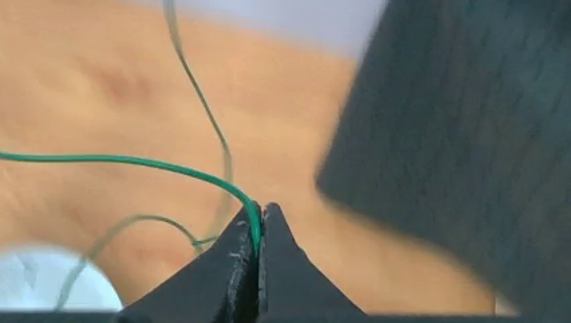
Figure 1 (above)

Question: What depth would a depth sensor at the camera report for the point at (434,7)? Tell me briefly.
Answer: Close to 37.9 centimeters.

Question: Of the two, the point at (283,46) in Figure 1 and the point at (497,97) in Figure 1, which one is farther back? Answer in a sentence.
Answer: The point at (283,46) in Figure 1 is the more distant one.

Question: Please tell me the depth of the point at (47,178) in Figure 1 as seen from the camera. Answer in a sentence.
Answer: I'd say 66.2 centimeters.

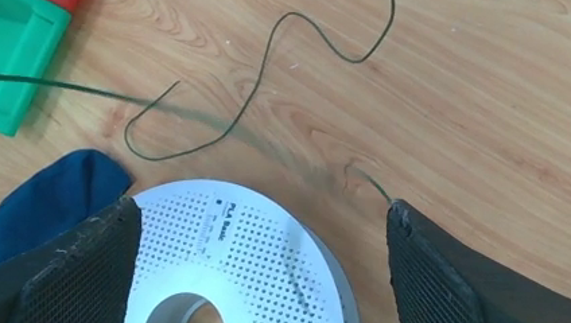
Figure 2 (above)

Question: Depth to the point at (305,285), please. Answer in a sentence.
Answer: It's roughly 34.4 centimeters from the lens.

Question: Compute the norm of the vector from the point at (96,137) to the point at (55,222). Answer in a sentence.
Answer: They're about 8.3 centimeters apart.

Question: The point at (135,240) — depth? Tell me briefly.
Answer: Somewhere near 14.6 centimeters.

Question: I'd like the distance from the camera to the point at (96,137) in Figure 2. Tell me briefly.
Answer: Roughly 49.2 centimeters from the viewpoint.

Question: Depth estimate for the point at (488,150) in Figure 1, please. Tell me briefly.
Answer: Somewhere near 43.5 centimeters.

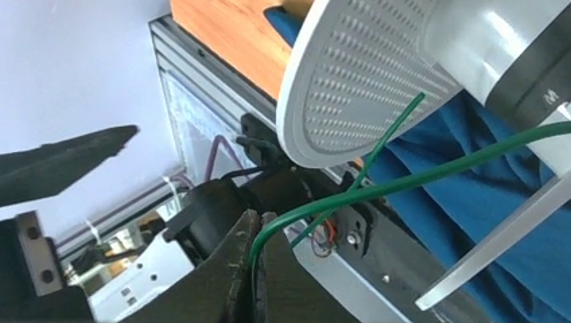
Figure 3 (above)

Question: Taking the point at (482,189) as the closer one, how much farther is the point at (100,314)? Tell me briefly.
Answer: By about 23.0 centimeters.

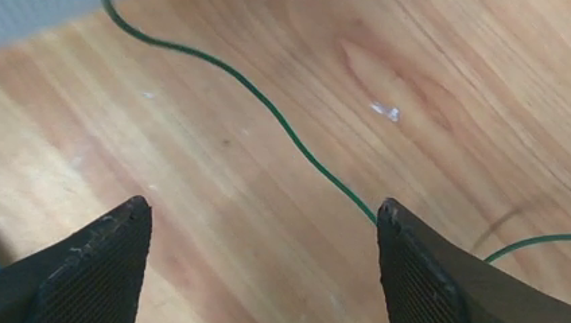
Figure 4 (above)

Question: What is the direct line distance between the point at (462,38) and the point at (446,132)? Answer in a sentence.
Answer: The distance is about 3.3 centimeters.

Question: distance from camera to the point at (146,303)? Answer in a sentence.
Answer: The camera is 19.7 centimeters from the point at (146,303).

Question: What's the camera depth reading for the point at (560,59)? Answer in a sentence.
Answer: It's roughly 19.5 centimeters from the lens.

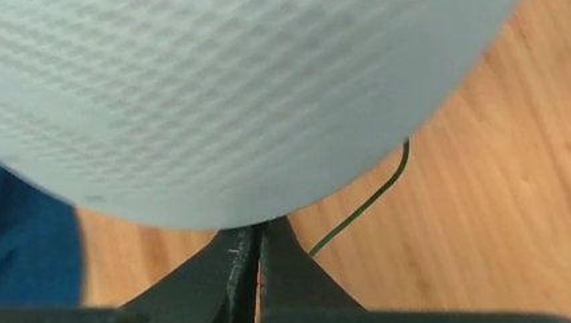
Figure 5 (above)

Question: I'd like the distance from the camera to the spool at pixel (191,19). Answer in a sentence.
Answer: The depth is 8.1 centimeters.

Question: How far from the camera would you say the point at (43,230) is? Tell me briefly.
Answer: Estimated at 36.8 centimeters.

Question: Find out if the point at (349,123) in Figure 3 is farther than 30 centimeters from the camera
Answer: no

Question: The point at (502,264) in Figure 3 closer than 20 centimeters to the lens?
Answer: no

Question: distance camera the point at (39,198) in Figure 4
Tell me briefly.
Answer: 19.7 centimeters.

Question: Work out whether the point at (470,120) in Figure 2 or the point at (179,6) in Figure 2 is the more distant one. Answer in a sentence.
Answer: The point at (179,6) in Figure 2 is farther.

